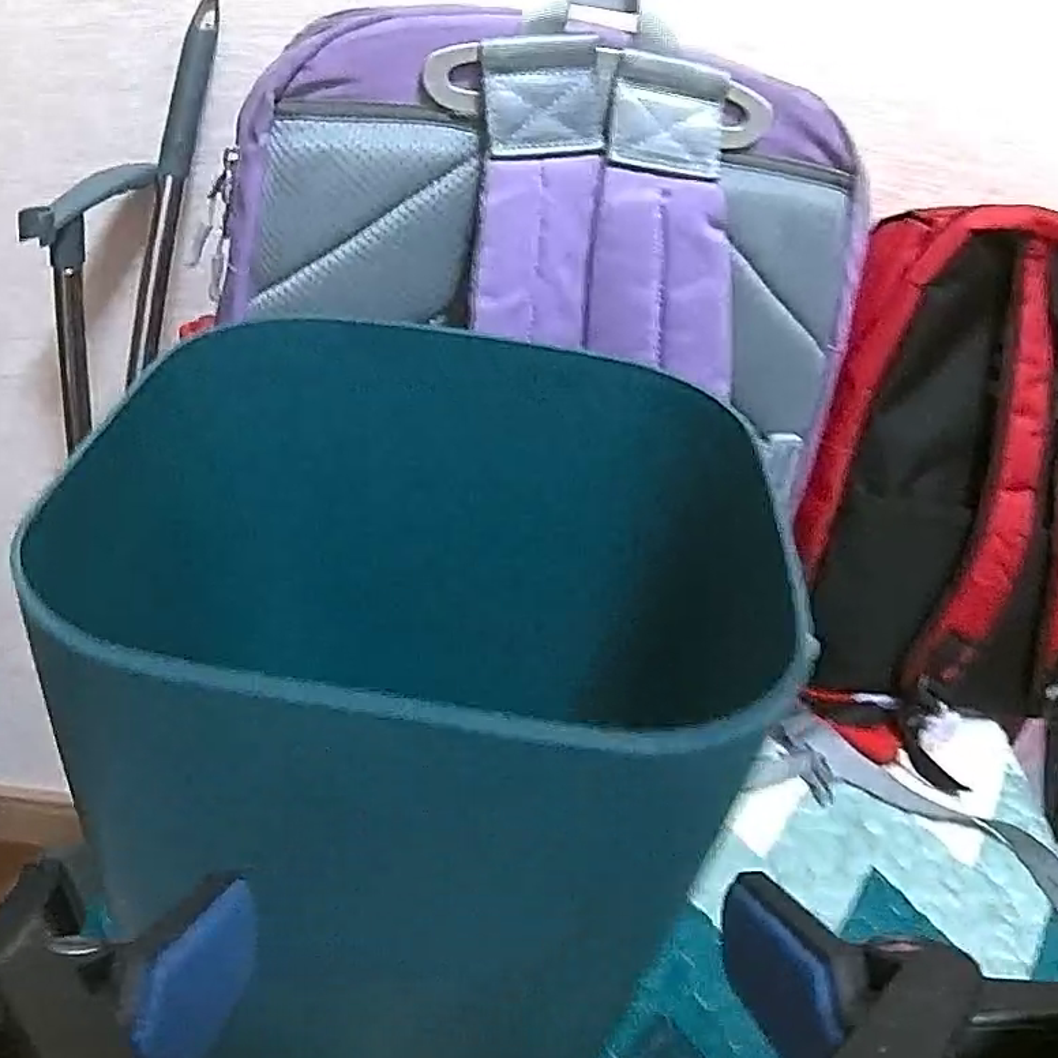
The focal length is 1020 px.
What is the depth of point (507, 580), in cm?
46.6
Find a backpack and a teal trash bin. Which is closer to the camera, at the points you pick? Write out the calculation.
Backpack: at (565, 177), depth ≈ 40.7 cm
Teal trash bin: at (428, 633), depth ≈ 48.5 cm
Depths: 40.7 < 48.5
Closer: backpack
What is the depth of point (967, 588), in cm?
61.1
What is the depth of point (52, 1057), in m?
0.07
